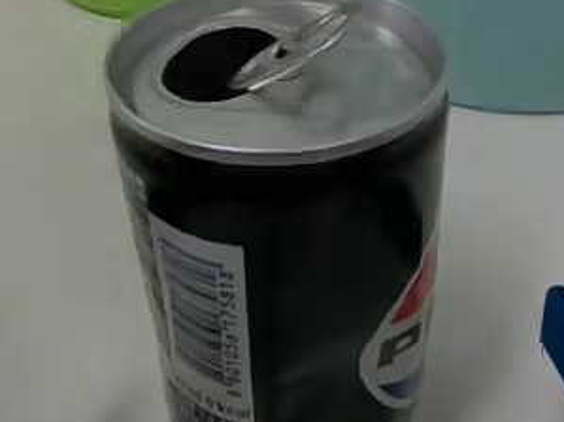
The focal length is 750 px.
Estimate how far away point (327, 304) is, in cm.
10.9
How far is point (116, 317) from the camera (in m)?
0.201
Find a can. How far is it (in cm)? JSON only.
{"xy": [282, 187], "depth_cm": 9.7}
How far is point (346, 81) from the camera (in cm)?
11.0
